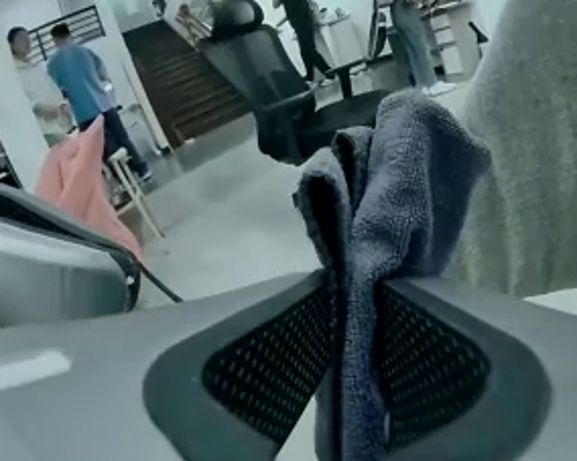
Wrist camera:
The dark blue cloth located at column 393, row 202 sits 0.10 m from the camera.
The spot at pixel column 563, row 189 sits 0.16 m from the camera.
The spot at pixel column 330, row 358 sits 0.11 m from the camera.
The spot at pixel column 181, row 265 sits 1.80 m from the camera.
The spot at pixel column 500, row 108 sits 0.16 m from the camera.
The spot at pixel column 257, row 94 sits 1.29 m from the camera.
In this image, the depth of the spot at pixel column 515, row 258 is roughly 0.20 m.
